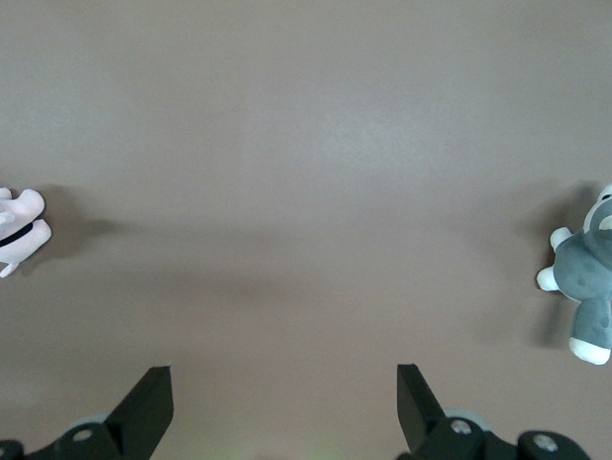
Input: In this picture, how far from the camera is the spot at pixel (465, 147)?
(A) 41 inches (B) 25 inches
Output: B
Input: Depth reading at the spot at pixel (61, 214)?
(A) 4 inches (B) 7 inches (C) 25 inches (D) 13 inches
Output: C
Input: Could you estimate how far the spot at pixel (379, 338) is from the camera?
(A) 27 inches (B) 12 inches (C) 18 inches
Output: A
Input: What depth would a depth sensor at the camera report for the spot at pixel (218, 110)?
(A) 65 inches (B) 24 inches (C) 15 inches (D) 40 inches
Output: B
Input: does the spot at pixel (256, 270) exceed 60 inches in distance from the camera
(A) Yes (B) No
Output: B
